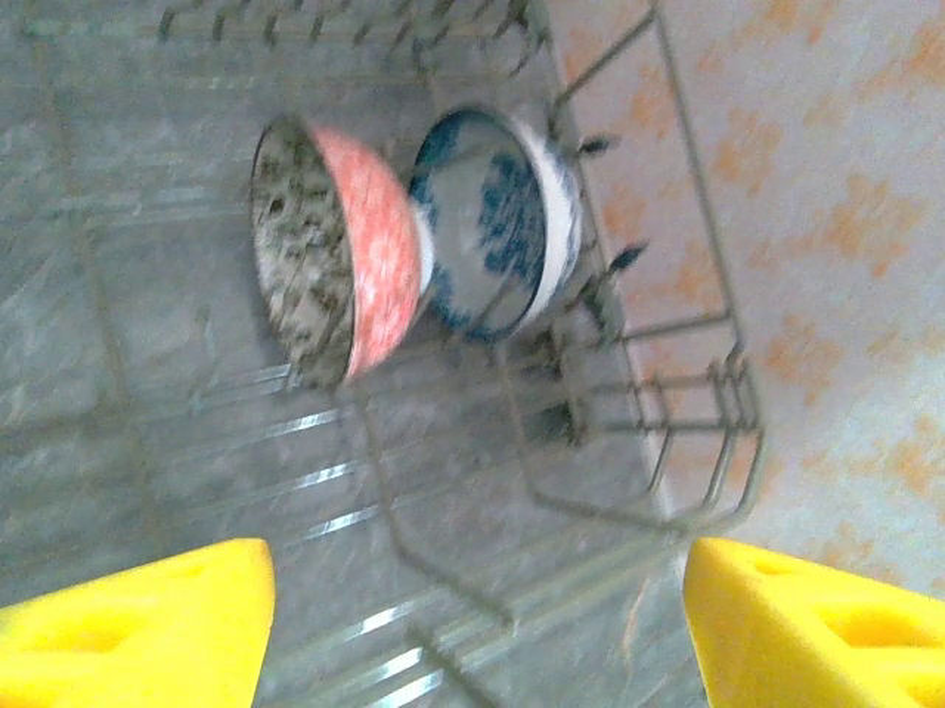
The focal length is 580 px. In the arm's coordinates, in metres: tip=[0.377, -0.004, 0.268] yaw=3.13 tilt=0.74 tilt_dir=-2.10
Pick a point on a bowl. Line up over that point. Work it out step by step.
Bowl: pixel (306, 217)
Spot straight below the gripper: (290, 484)
Error right in the picture ≈ -0.006 m (measured parallel to the ground, though from here the point appears right of the landing spot)
Error up in the picture ≈ 0.137 m
Picture right, in the arm's axes = (cos(yaw), sin(yaw)) = (cos(3.13), sin(3.13)) = (-1.000, 0.012)
Picture up, in the arm's axes = (-sin(yaw), cos(yaw)) = (-0.012, -1.000)
Move = error right * picture right + error up * picture up = -0.006 * (-1.000, 0.012) + 0.137 * (-0.012, -1.000) = (0.004, -0.137) m
Goal = tip + move = (0.377, -0.004) + (0.004, -0.137) = (0.381, -0.141) m
Length of the move = sqrt(0.004^2 + (-0.137)^2) = 0.137 m
Lined up already (within 0.02 m)? 0.137 >= 0.02, so no
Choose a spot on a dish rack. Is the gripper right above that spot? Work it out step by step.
Dish rack: pixel (458, 509)
Spot straight below the gripper: (290, 484)
Error right in the picture ≈ 0.103 m
Error up in the picture ≈ -0.018 m
Picture right, in the arm's axes = (cos(yaw), sin(yaw)) = (cos(3.13), sin(3.13)) = (-1.000, 0.012)
Picture up, in the arm's axes = (-sin(yaw), cos(yaw)) = (-0.012, -1.000)
Move = error right * picture right + error up * picture up = 0.103 * (-1.000, 0.012) + (-0.018) * (-0.012, -1.000) = (-0.103, 0.019) m
Goal = tip + move = (0.377, -0.004) + (-0.103, 0.019) = (0.274, 0.015) m
Length of the move = sqrt((-0.103)^2 + 0.019^2) = 0.105 m
Lined up (within 0.02 m)? 0.105 >= 0.02, so no
